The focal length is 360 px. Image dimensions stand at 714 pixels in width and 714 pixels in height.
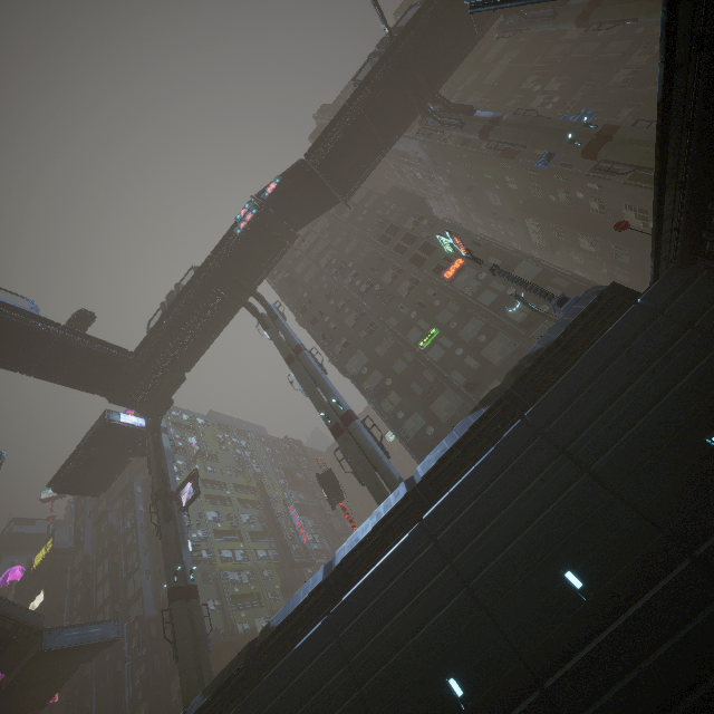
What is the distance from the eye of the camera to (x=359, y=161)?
106 feet

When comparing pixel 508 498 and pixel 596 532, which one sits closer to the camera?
pixel 596 532

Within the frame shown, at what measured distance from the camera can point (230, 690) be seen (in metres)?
17.7

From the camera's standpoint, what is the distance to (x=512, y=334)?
27.7 metres

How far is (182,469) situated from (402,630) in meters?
46.5

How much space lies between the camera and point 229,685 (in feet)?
57.8

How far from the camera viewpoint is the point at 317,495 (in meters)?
69.6

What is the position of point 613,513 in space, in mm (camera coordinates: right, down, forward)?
(8349, 5111, 11641)

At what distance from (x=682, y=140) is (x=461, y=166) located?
1342 inches

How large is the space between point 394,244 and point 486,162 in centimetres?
1190

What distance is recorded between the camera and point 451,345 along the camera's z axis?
28969 millimetres

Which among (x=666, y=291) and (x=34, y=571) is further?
(x=34, y=571)

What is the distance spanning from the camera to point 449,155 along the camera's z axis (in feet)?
130

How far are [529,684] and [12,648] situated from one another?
3946 centimetres

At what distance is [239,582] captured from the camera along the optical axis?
44.8 m

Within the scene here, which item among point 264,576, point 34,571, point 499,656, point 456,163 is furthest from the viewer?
point 34,571

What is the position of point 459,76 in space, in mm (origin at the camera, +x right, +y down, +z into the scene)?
(13421, -36890, 46938)

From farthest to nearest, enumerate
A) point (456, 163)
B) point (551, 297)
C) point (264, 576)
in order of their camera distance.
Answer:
point (264, 576) → point (456, 163) → point (551, 297)

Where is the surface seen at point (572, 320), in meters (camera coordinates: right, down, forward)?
(9.09, -1.53, 15.03)

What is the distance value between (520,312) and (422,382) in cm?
949

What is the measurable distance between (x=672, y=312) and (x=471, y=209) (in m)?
38.6

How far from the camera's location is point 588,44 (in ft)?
114

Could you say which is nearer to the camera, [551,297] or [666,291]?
[666,291]
